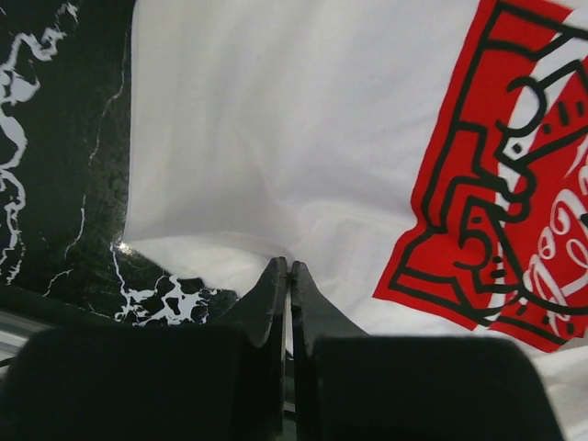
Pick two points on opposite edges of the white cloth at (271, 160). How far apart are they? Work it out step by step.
Real span ~ 21.1 cm
Edges: (131, 156), (421, 166)
Span in the image = sqrt((421 - 131)**2 + (166 - 156)**2) = 290 px
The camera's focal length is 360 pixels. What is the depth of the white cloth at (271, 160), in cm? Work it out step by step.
Distance = focal length * real span / span in the image = 360 * 21.1 / 290 = 26.2 cm
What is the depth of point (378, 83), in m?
0.251
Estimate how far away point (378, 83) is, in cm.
25.1
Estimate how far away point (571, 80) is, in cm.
26.3
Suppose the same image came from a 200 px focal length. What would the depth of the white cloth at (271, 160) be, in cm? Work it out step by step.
Distance = focal length * real span / span in the image = 200 * 21.1 / 290 = 14.6 cm
